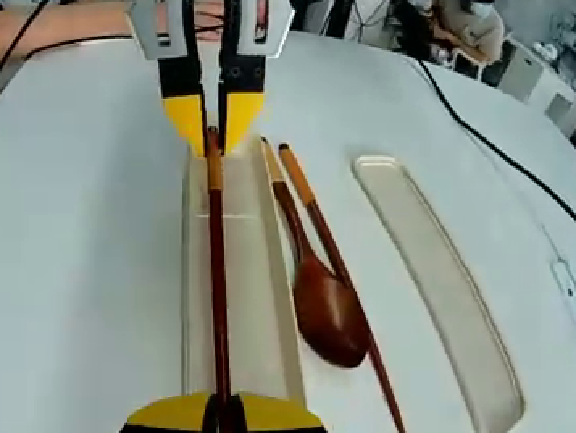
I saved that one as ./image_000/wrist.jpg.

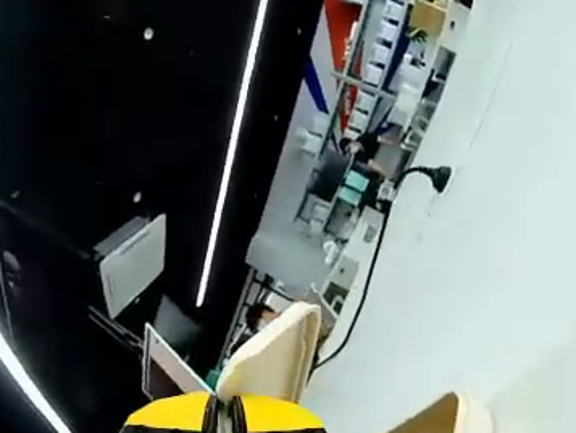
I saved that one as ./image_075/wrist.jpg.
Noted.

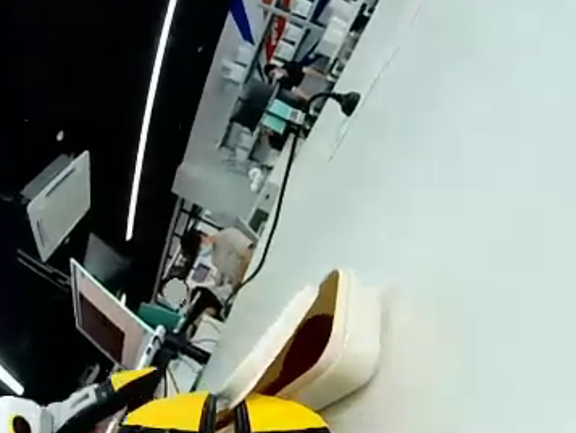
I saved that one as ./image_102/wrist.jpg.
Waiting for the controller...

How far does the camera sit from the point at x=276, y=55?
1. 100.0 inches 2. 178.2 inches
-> 2
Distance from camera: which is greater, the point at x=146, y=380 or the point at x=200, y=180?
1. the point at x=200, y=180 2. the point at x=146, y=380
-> 1
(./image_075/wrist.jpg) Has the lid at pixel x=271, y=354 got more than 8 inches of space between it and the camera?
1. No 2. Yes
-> 1
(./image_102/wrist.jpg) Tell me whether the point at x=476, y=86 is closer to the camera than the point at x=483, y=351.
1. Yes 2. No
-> 2
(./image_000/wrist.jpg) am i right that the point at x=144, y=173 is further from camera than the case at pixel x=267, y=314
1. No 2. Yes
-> 2
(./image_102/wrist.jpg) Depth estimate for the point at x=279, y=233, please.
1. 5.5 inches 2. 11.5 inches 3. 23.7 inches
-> 3
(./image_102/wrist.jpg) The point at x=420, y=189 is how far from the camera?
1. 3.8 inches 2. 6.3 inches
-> 2
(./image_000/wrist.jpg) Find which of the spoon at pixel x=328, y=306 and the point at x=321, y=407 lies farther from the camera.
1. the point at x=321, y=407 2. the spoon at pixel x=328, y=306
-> 2
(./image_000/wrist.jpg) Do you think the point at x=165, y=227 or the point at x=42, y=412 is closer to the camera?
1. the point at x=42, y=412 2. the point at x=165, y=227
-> 1
